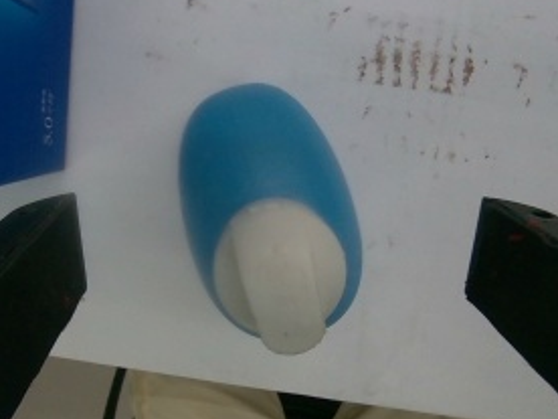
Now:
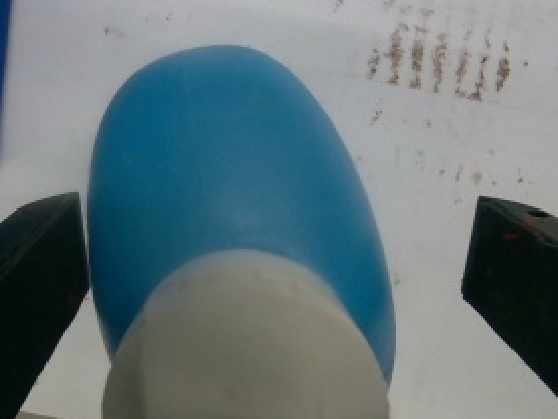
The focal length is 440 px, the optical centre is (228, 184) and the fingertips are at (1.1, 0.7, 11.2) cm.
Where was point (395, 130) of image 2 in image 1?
[382, 121]
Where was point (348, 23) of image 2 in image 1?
[340, 37]
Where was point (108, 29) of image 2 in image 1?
[148, 53]
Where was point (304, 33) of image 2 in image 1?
[305, 47]
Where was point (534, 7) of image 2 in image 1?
[490, 15]
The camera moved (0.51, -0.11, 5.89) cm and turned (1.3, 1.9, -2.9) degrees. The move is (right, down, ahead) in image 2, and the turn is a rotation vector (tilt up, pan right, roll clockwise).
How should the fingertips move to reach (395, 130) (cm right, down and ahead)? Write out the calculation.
In image 1: (382, 121)
Lens distortion: small
With the camera's turn undone = (382, 121) rotated by (-1.3, -1.9, 2.9) degrees = (368, 139)
Disparity in x = 368 - 395 = -27 px
Pixels from centre = 368 - 228 = 140 px
Depth = (focal length · move right - pixels from centre · move ahead) / disparity = (440 · 0.51 - 140 · 5.89) / (-27) = (224.4 - 824.6) / (-27) = -600.2 / (-27) = 22.2 cm
Right of the camera = (x - centre x) · depth / focal length = (395 - 228) · 22.2 / 440 = 8.4 cm
Down from the camera = (y - centre y) · depth / focal length = (130 - 184) · 22.2 / 440 = -2.7 cm
Offset = (right, down, depth) - fingertips = (8.4, -2.7, 22.2) - (1.1, 0.7, 11.2) = (7.3, -3.4, 11.0) cm
Between the fingers? no
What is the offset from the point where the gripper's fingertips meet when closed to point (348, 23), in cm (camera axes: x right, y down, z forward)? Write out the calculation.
In image 1: (340, 37)
Lens distortion: small
With the camera's turn undone = (340, 37) rotated by (-1.3, -1.9, 2.9) degrees = (331, 55)
Disparity in y = 55 - 23 = 32 px
Pixels from centre = 55 - 184 = -129 px
Depth = (focal length · move down - pixels from centre · move ahead) / disparity = (440 · (-0.11) - (-129) · 5.89) / 32 = (-48.4 - (-759.81)) / 32 = 711.41 / 32 = 22.2 cm
Right of the camera = (x - centre x) · depth / focal length = (348 - 228) · 22.2 / 440 = 6.1 cm
Down from the camera = (y - centre y) · depth / focal length = (23 - 184) · 22.2 / 440 = -8.1 cm
Offset = (right, down, depth) - fingertips = (6.1, -8.1, 22.2) - (1.1, 0.7, 11.2) = (5.0, -8.8, 11.0) cm
Between the fingers? no
